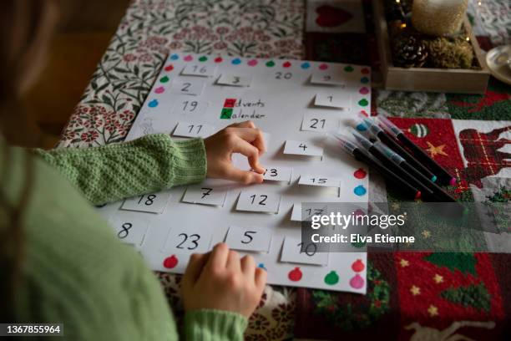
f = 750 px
Q1. Estimate the felt tip pen at <376, 165>'s real width, not how big it looks in the image. A rough figure will do.
A1. 1cm

Q2. will need to grip the white paper advent calendar at <286, 164>, how wide is it
A rough figure will do.
A2. 33cm

Q3. What is the distance between the numbered flap at <147, 202> and the white paper advent calendar at <286, 164>, measured point to point? A rough figure will do.
A3. 17cm

Q4. Tell me how long the numbered flap at <147, 202> is, end to end. A rough figure will do.
A4. 6cm

